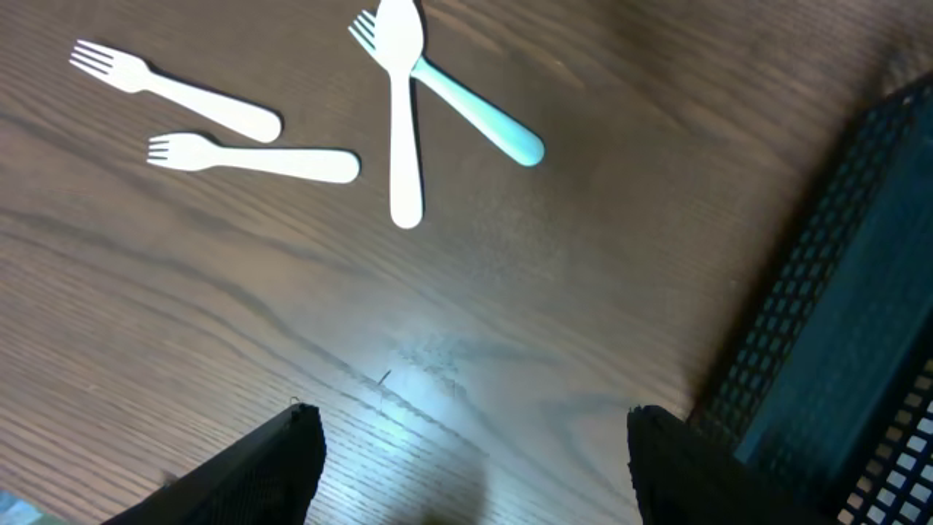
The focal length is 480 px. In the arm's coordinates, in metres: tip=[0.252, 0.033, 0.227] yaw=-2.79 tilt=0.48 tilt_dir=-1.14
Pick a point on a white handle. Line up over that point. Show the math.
White handle: at (244, 117)
Where the gripper would land: (481, 317)
Gap right in the image ~ -0.174 m
Gap up in the image ~ 0.142 m
Image right, in the arm's axes = (cos(yaw), sin(yaw)) = (cos(-2.79), sin(-2.79)) = (-0.939, -0.344)
Image up, in the arm's axes = (-sin(yaw), cos(yaw)) = (0.344, -0.939)
Move = gap right * image right + gap up * image up = -0.174 * (-0.939, -0.344) + 0.142 * (0.344, -0.939) = (0.212, -0.073) m
Target = tip + move = (0.252, 0.033) + (0.212, -0.073) = (0.464, -0.040) m
Distance to move = sqrt(0.212**2 + (-0.073)**2) = 0.224 m
Lined up to begin with (within 0.02 m)? 0.224 >= 0.02, so no
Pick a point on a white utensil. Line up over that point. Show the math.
White utensil: at (118, 67)
Where the gripper would land: (481, 317)
Gap right in the image ~ -0.270 m
Gap up in the image ~ 0.180 m
Image right, in the arm's axes = (cos(yaw), sin(yaw)) = (cos(-2.79), sin(-2.79)) = (-0.939, -0.344)
Image up, in the arm's axes = (-sin(yaw), cos(yaw)) = (0.344, -0.939)
Move = gap right * image right + gap up * image up = -0.270 * (-0.939, -0.344) + 0.180 * (0.344, -0.939) = (0.315, -0.076) m
Target = tip + move = (0.252, 0.033) + (0.315, -0.076) = (0.567, -0.043) m
Distance to move = sqrt(0.315**2 + (-0.076)**2) = 0.324 m
Lined up to begin with (within 0.02 m)? 0.324 >= 0.02, so no
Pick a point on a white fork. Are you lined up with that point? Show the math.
White fork: at (182, 152)
Where the gripper would land: (481, 317)
Gap right in the image ~ -0.220 m
Gap up in the image ~ 0.118 m
Image right, in the arm's axes = (cos(yaw), sin(yaw)) = (cos(-2.79), sin(-2.79)) = (-0.939, -0.344)
Image up, in the arm's axes = (-sin(yaw), cos(yaw)) = (0.344, -0.939)
Move = gap right * image right + gap up * image up = -0.220 * (-0.939, -0.344) + 0.118 * (0.344, -0.939) = (0.247, -0.035) m
Target = tip + move = (0.252, 0.033) + (0.247, -0.035) = (0.499, -0.002) m
Distance to move = sqrt(0.247**2 + (-0.035)**2) = 0.249 m
Lined up (within 0.02 m)? 0.249 >= 0.02, so no
